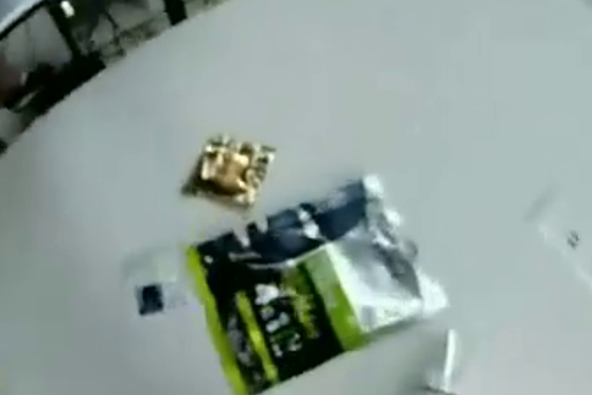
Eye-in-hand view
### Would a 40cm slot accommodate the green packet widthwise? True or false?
true

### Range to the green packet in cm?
25.6cm

